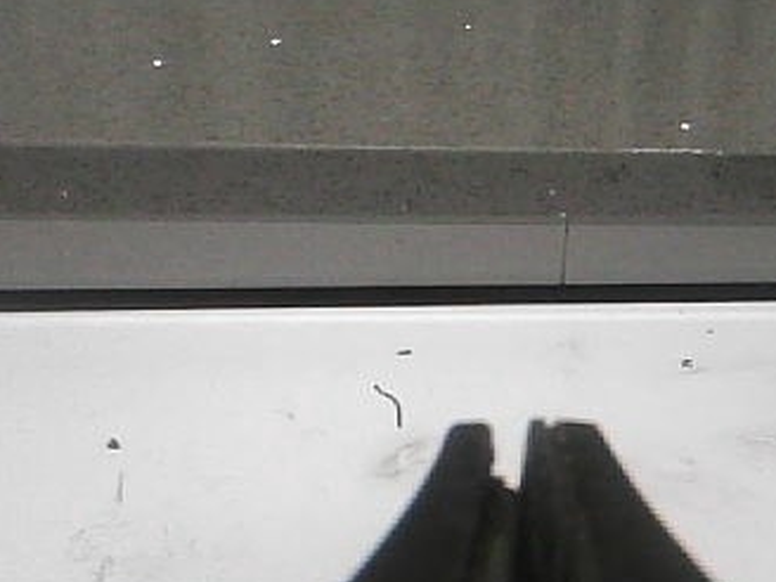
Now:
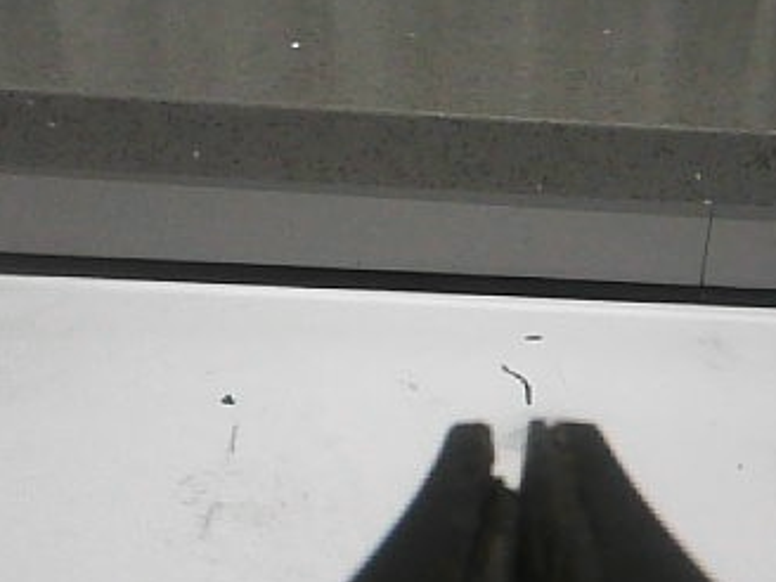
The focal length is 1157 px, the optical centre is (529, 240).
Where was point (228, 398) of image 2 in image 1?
[113, 442]
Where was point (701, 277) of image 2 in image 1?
[559, 277]
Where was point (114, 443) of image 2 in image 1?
[6, 501]
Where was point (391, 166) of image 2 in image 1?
[259, 196]
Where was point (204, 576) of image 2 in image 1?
out of view
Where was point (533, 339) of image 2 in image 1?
[403, 354]
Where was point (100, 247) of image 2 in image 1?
out of view
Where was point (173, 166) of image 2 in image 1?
[43, 205]
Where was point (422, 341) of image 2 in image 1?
[298, 364]
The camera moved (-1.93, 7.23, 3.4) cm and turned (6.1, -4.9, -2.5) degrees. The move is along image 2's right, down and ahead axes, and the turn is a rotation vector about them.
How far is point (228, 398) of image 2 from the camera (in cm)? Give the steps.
Match in image 1: (113, 442)
Lens distortion: small
Without the rotation = (113, 442) rotated by (-6.1, 4.9, 2.5) degrees = (202, 548)
Parallax in y = 548 − 398 = 150 px
Pixels from centre = 548 − 240 = 308 px
Depth = (focal length × move down − pixels from centre × move ahead) ÷ parallax = (1157 × 7.23 − 308 × 3.4) ÷ 150 = (8365.11 − 1047.2) ÷ 150 = 7317.91 ÷ 150 = 48.8 cm
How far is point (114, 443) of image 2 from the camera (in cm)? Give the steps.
Match in image 1: (6, 501)
Lens distortion: small
Without the rotation = (6, 501) rotated by (-6.1, 4.9, 2.5) degrees = (95, 601)
Parallax in y = 601 − 443 = 158 px
Pixels from centre = 601 − 240 = 361 px
Depth = (focal length × move down − pixels from centre × move ahead) ÷ parallax = (1157 × 7.23 − 361 × 3.4) ÷ 158 = (8365.11 − 1227.4) ÷ 158 = 7137.71 ÷ 158 = 45.2 cm
